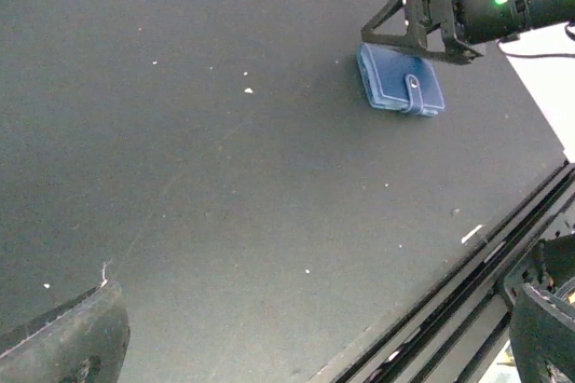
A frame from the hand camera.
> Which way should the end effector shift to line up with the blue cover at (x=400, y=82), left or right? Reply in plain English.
The blue cover at (x=400, y=82) lies to the gripper's right.
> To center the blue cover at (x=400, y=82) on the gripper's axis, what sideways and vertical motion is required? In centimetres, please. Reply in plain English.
The in-plane displacement from the gripper axis to the blue cover at (x=400, y=82) amounts to 8.5 centimetres right and 4.8 centimetres down.
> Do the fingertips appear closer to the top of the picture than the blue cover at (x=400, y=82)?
No.
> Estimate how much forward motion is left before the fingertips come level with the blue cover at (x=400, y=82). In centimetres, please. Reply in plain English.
The fingertips would draw level with the blue cover at (x=400, y=82) after a forward move of 38.5 centimetres.
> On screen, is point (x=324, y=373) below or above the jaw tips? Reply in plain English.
In the picture, point (x=324, y=373) is below the jaw tips.
